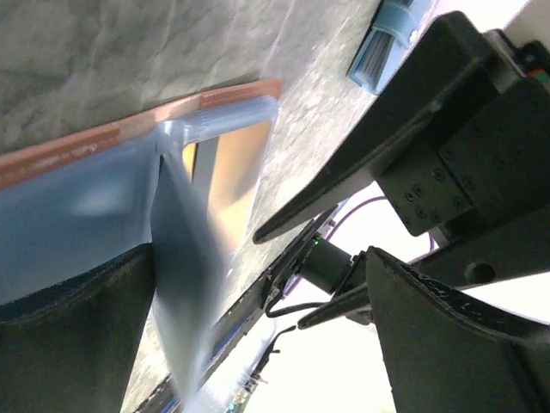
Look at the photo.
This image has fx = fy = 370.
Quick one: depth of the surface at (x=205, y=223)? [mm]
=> 125 millimetres.
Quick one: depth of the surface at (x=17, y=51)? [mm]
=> 84 millimetres.
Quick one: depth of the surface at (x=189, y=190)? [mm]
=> 131 millimetres.
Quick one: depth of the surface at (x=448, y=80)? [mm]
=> 127 millimetres.
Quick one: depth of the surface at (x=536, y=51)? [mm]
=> 123 millimetres.
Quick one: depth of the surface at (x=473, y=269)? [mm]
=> 136 millimetres.
